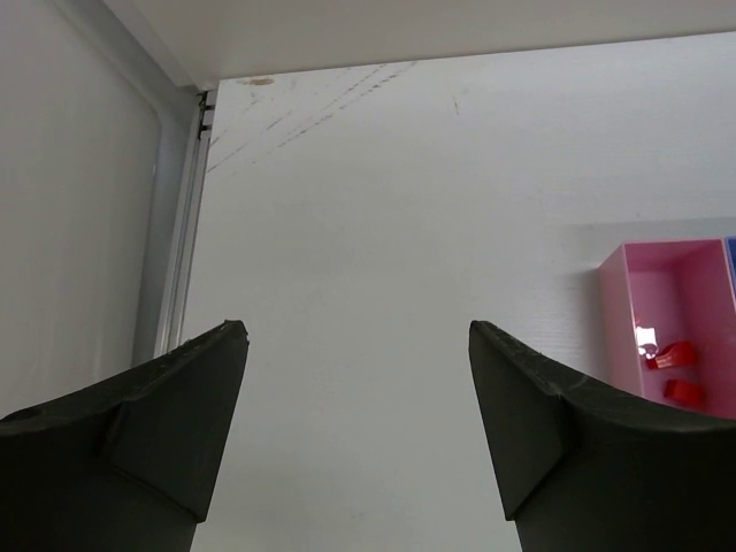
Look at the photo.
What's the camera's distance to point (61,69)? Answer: It's about 46.0 centimeters away.
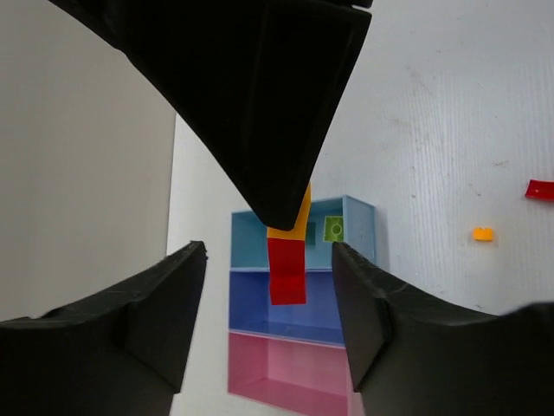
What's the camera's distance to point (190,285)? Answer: It's about 13.0 centimeters away.
